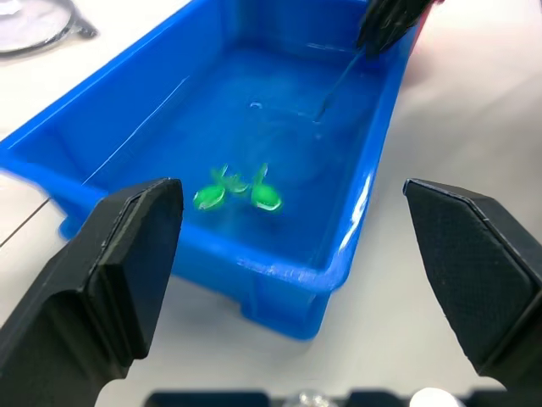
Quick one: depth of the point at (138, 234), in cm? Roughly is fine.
The depth is 6 cm.
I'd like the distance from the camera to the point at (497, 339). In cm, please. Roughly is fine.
Roughly 6 cm.
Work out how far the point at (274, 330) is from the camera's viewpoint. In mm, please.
Roughly 186 mm.
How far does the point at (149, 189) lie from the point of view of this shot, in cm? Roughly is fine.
Maybe 8 cm.
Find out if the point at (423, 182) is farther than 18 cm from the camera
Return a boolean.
false
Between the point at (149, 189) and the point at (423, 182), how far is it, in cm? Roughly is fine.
They're about 7 cm apart.
